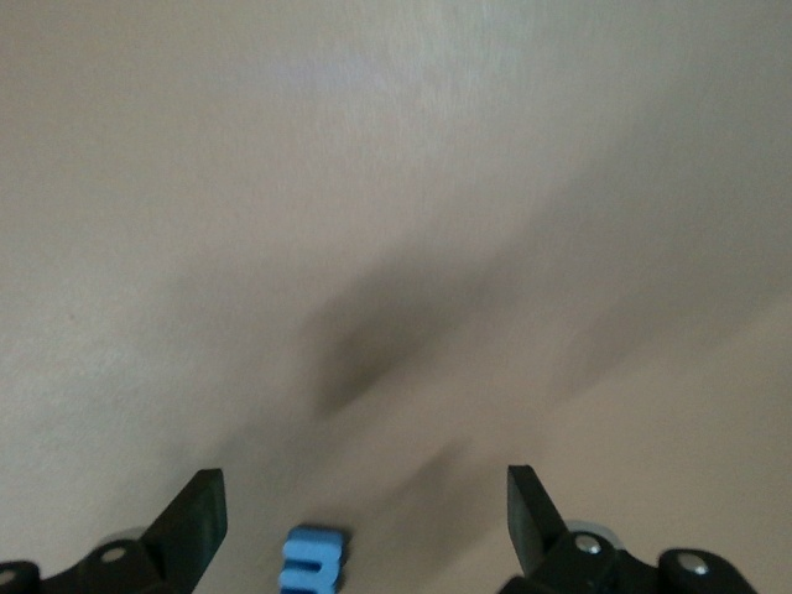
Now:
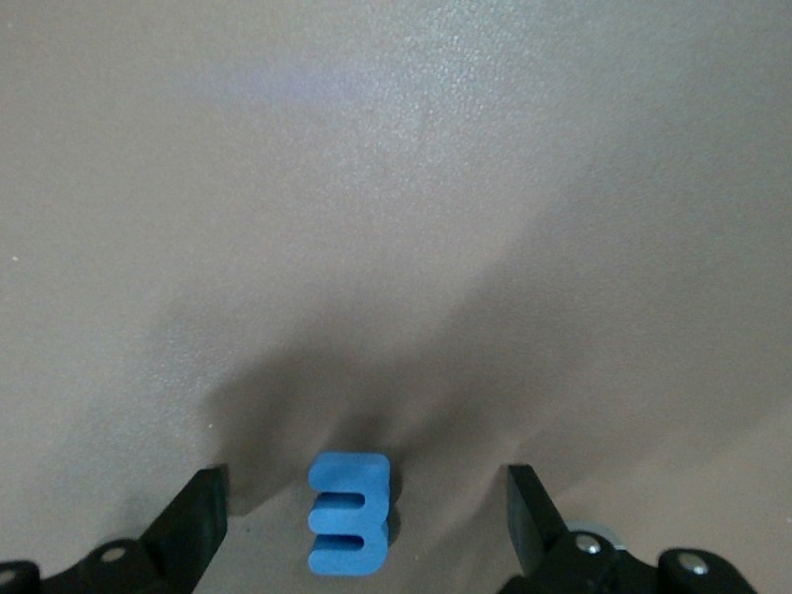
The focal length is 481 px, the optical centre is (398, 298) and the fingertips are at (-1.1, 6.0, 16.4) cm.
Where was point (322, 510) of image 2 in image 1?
[289, 571]
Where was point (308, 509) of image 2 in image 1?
[280, 568]
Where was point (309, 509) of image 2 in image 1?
[280, 569]
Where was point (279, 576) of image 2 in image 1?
out of view
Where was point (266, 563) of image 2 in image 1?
out of view
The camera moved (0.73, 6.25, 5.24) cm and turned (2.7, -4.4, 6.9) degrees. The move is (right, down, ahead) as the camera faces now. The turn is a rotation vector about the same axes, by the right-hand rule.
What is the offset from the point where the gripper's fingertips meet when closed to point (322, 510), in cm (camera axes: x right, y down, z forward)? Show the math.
In image 1: (289, 571)
Lens distortion: small
Without the rotation = (289, 571) rotated by (-2.7, 4.4, -6.9) degrees = (360, 608)
Shift in y = 608 - 510 = 98 px
Pixels from centre = 608 - 298 = 310 px
Depth = (focal length * move down - pixels from centre * move ahead) / shift = (481 * 6.25 - 310 * 5.24) / 98 = (3006.25 - 1624.4) / 98 = 1381.85 / 98 = 14.1 cm
Right of the camera = (x - centre x) * depth / focal length = (322 - 398) * 14.1 / 481 = -2.2 cm
Down from the camera = (y - centre y) * depth / focal length = (510 - 298) * 14.1 / 481 = 6.2 cm
From the fingertips = (right, down, depth) - fingertips = (-2.2, 6.2, 14.1) - (-1.1, 6.0, 16.4) = (-1.1, 0.2, -2.3) cm
Would the fingertips close on that exact spot? yes
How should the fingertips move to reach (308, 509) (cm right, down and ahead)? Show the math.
In image 1: (280, 568)
Lens distortion: small
Without the rotation = (280, 568) rotated by (-2.7, 4.4, -6.9) degrees = (351, 605)
Shift in y = 605 - 509 = 96 px
Pixels from centre = 605 - 298 = 307 px
Depth = (focal length * move down - pixels from centre * move ahead) / shift = (481 * 6.25 - 307 * 5.24) / 96 = (3006.25 - 1608.68) / 96 = 1397.57 / 96 = 14.6 cm
Right of the camera = (x - centre x) * depth / focal length = (308 - 398) * 14.6 / 481 = -2.7 cm
Down from the camera = (y - centre y) * depth / focal length = (509 - 298) * 14.6 / 481 = 6.4 cm
From the fingertips = (right, down, depth) - fingertips = (-2.7, 6.4, 14.6) - (-1.1, 6.0, 16.4) = (-1.6, 0.4, -1.8) cm
Would the fingertips close on that exact spot? yes
